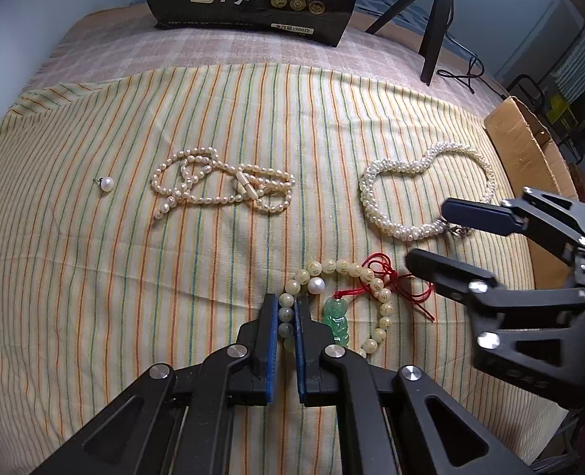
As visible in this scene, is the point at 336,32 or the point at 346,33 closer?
the point at 336,32

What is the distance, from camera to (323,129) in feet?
0.518

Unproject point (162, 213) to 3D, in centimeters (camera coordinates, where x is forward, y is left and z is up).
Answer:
(11.6, 6.7, 1.2)

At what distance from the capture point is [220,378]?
61 mm

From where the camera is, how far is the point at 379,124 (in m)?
0.172

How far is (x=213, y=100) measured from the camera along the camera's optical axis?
0.149 metres

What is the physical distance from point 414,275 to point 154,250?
13.9cm

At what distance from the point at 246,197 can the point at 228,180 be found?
1.5cm

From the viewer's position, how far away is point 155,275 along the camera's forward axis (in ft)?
0.349

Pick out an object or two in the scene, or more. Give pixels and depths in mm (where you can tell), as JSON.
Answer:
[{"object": "cardboard box", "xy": [525, 134]}, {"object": "thick white pearl rope", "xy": [421, 167]}, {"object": "green jade pendant", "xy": [336, 321]}, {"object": "cream bead bracelet", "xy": [380, 294]}, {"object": "thin pearl strand", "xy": [217, 184]}, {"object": "loose pearl", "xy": [315, 286], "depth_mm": 121}]

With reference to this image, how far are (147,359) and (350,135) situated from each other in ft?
0.598

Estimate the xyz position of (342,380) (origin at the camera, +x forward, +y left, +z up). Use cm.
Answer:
(6.6, -1.6, -4.3)

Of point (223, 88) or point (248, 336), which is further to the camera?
point (223, 88)

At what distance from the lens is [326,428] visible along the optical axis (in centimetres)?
9.8

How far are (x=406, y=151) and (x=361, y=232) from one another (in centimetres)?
8.6

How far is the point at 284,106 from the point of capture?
15.9 cm

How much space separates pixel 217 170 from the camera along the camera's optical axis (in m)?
0.132

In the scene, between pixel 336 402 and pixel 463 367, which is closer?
pixel 336 402
